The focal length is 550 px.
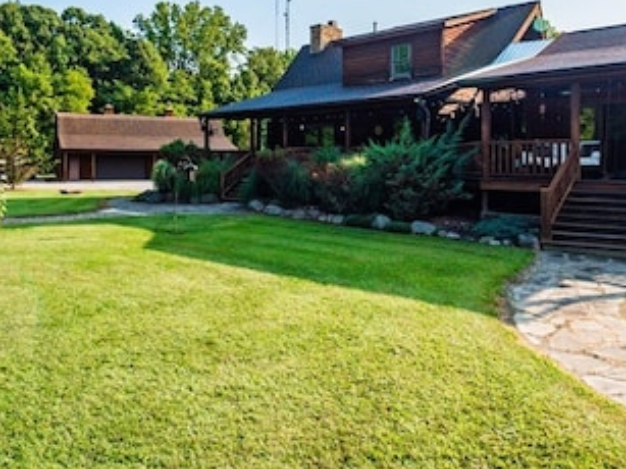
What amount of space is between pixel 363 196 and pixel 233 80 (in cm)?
4239

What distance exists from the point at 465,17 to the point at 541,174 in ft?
25.1

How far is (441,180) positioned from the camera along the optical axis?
12.4 metres

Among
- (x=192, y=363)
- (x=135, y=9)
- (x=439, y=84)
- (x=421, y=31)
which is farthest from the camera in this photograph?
(x=135, y=9)

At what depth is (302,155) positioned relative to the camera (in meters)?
15.8

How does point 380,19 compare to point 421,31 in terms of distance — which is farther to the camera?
point 380,19

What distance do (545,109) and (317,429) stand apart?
13.9 meters

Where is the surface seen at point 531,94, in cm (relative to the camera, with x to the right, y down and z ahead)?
(596, -393, 1504)

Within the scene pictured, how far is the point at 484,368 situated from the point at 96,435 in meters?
2.78

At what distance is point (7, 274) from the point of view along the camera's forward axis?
22.1ft

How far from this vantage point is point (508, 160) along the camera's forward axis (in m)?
12.2

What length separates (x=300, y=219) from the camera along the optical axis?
13600mm

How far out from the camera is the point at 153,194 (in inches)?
750

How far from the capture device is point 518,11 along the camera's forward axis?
1729 cm

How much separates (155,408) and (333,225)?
30.0 feet

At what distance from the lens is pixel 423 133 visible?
14.5 m

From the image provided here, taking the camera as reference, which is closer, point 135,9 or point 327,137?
point 327,137

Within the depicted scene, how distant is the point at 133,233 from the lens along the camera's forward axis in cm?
1030

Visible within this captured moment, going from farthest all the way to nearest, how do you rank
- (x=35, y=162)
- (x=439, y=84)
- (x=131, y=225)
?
(x=35, y=162)
(x=439, y=84)
(x=131, y=225)

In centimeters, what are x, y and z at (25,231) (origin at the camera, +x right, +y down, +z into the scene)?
(-545, -11, 1019)

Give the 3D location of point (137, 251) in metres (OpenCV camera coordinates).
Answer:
(-2.70, 0.21, 8.38)

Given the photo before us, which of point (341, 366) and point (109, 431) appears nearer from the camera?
point (109, 431)

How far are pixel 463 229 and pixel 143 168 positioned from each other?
1174 inches
